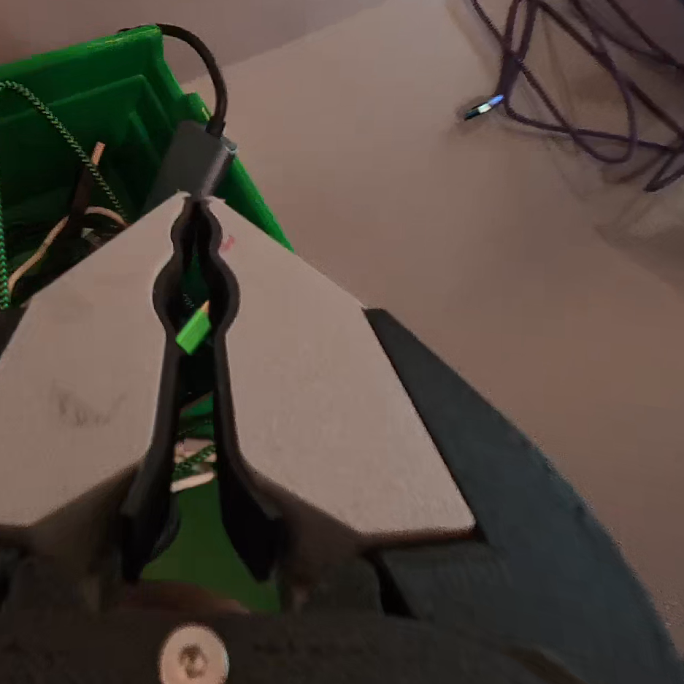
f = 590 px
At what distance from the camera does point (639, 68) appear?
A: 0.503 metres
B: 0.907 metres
A
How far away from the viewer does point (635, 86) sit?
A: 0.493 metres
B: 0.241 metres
A
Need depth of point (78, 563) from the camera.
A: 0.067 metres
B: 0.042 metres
A
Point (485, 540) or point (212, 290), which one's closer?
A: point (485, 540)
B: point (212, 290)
A
